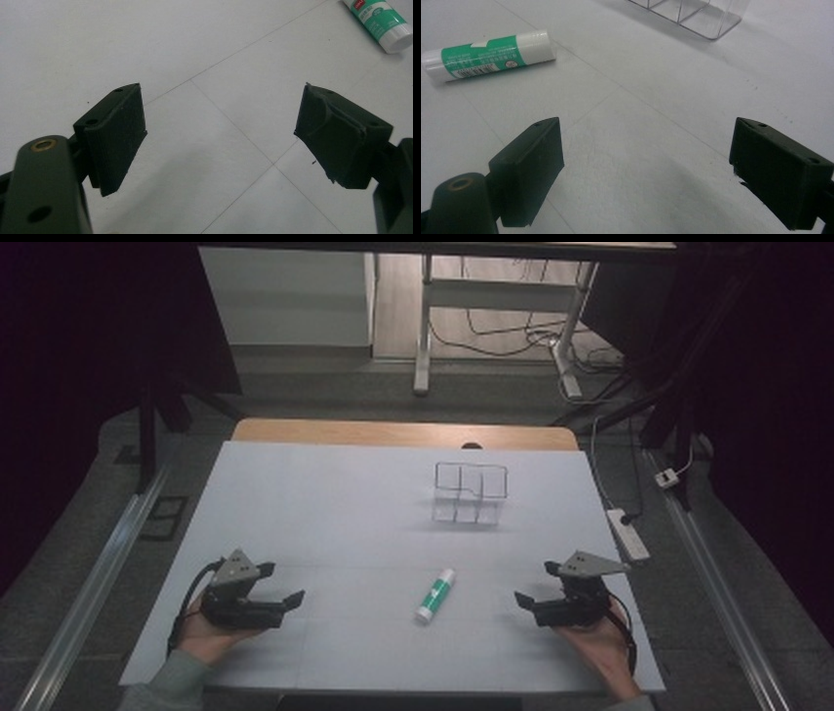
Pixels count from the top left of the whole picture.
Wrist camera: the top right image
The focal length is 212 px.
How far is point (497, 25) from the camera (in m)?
0.23
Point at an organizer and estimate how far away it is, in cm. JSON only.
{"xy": [694, 15], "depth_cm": 23.1}
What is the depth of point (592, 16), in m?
0.23
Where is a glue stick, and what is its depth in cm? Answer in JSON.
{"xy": [488, 54], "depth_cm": 16.6}
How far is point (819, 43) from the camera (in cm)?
19.9
